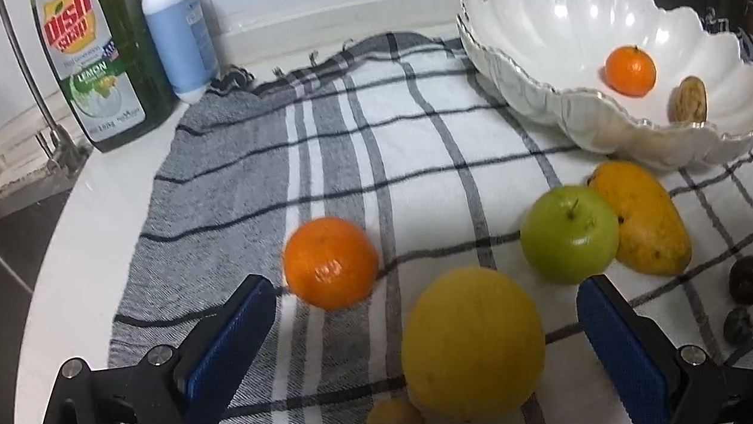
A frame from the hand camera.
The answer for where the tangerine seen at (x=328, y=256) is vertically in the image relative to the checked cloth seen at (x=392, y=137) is down.
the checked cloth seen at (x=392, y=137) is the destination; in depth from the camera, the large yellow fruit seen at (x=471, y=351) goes farther
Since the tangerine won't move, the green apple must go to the left in the image to meet it.
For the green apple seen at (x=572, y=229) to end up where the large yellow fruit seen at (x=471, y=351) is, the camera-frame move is 50 mm left, 31 mm down and 46 mm back.
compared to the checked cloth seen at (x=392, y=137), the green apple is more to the right in this shot.
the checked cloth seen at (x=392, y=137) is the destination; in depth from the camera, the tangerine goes farther
